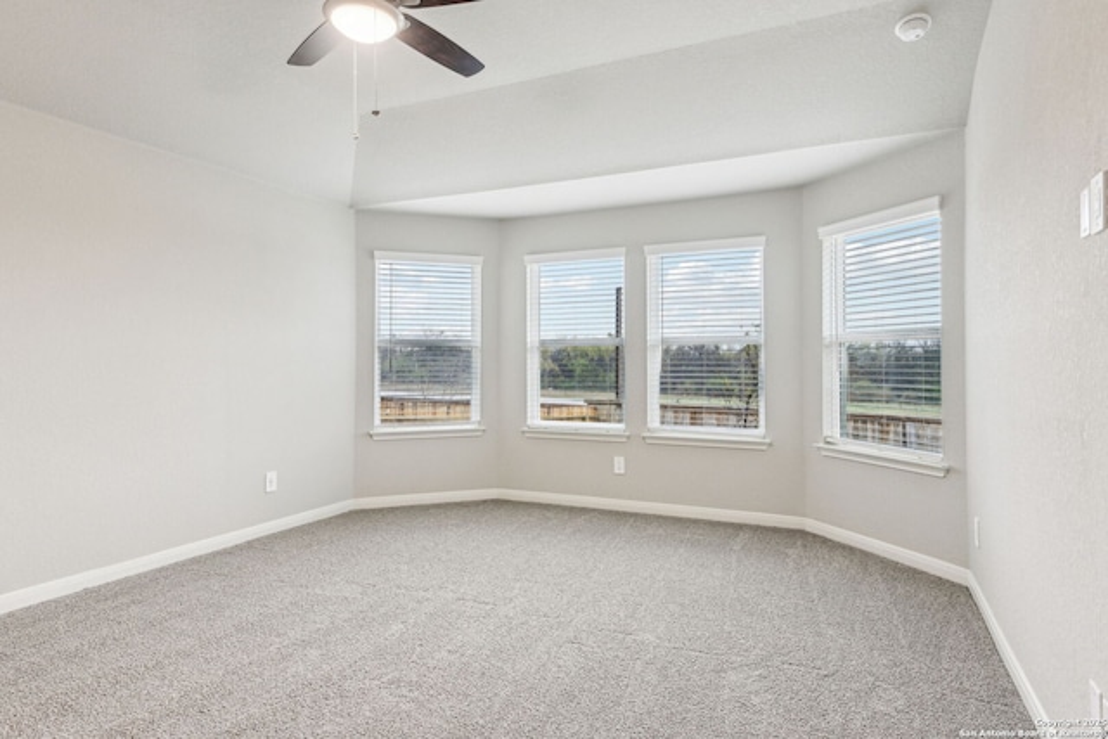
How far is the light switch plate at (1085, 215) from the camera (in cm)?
143.8
